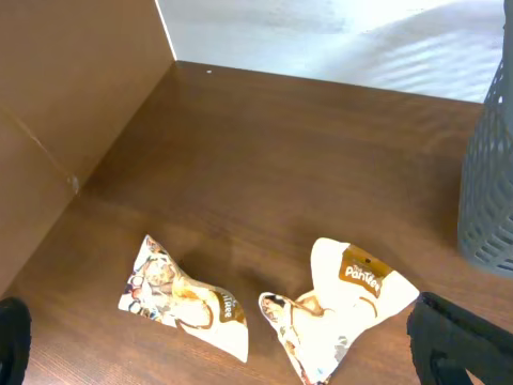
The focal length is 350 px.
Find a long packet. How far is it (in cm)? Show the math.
Location: (182, 303)
Edges: (133, 271), (245, 320)
Size in the image = sqrt((245 - 133)^2 + (320 - 271)^2) = 122 px
True size: about 18.0 cm
Distance = focal length * true size / size in the image = 350 * 18.0 / 122 = 51.6 cm
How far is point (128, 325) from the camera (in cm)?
53.1
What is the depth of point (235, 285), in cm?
53.9
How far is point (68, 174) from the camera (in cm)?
66.6
